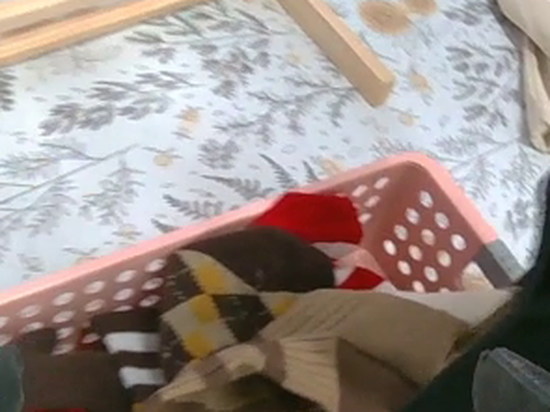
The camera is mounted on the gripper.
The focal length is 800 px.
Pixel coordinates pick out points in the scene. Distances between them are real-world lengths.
d(the spot at (129,32), the spot at (452,207)): 0.26 metres.
distance from camera to the spot at (452,207): 0.42 metres.
which farther the spot at (358,120) or the spot at (192,336): The spot at (358,120).
